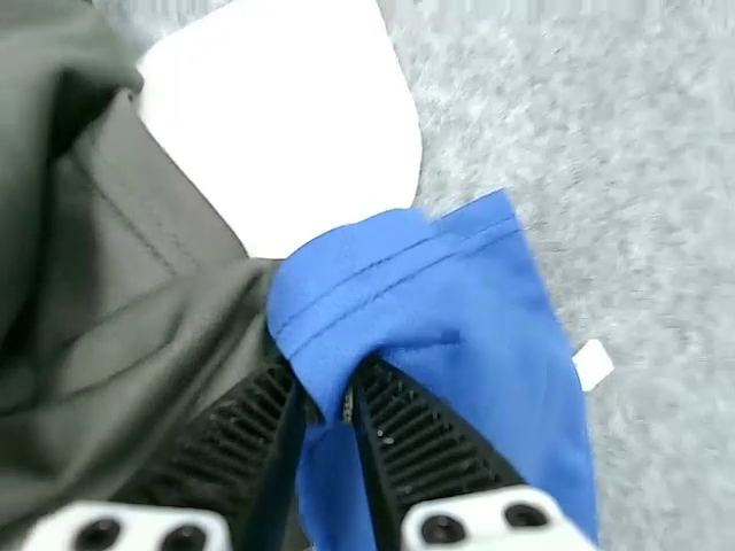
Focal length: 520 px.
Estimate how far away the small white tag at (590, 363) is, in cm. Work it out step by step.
Actual size ≈ 1.8 cm
Endpoints: (580, 347), (601, 382)
Apparent size = √((601 - 580)² + (382 - 347)²) = 41 px
Depth = focal length · actual size / apparent size = 520 · 1.8 / 41 = 22.8 cm
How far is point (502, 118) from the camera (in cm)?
20.8
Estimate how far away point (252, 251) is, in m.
0.190
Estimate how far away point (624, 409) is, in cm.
22.6
